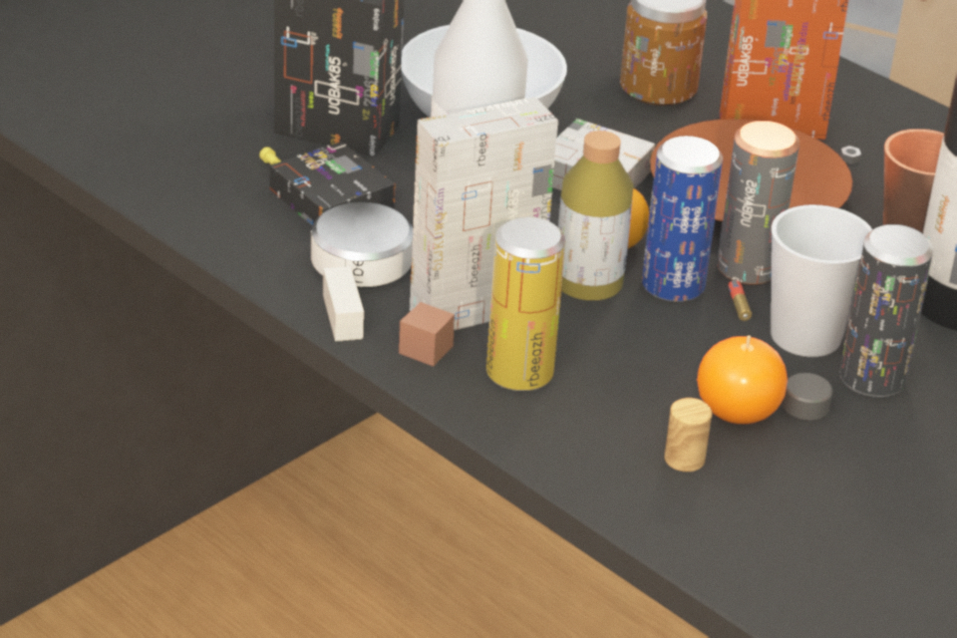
Operator: I'm trying to figure out if the cup at (813,277) or the spot at (135,387) is closer to the camera. Which?
Robot: the cup at (813,277)
Operator: Say the depth of the spot at (304,132). Measure in m.
Robot: about 2.02 metres
Operator: So which is further, the box at (329,181) or the cylinder at (688,435)?
Robot: the box
